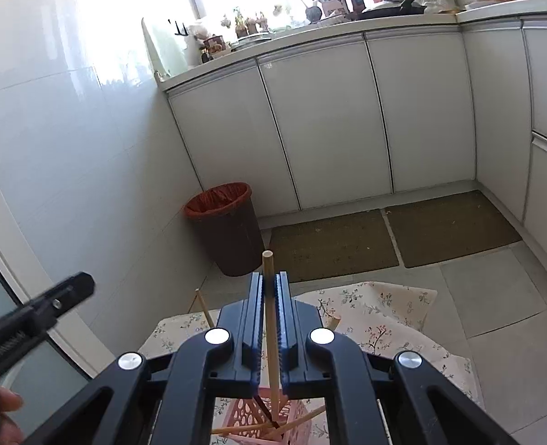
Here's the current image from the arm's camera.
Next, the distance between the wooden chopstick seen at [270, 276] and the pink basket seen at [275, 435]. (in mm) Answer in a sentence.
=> From the wooden chopstick seen at [270, 276] to the pink basket seen at [275, 435] it is 221 millimetres.
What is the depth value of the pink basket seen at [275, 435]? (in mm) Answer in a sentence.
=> From the viewpoint of this photo, the pink basket seen at [275, 435] is 228 millimetres away.
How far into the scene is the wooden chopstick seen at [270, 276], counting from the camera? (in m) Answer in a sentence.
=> From the lens, the wooden chopstick seen at [270, 276] is about 0.123 metres away.
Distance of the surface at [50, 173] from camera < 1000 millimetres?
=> yes
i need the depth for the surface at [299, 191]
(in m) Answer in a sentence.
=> The distance between the lens and the surface at [299, 191] is 1.156 metres.
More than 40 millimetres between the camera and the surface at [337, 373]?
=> yes
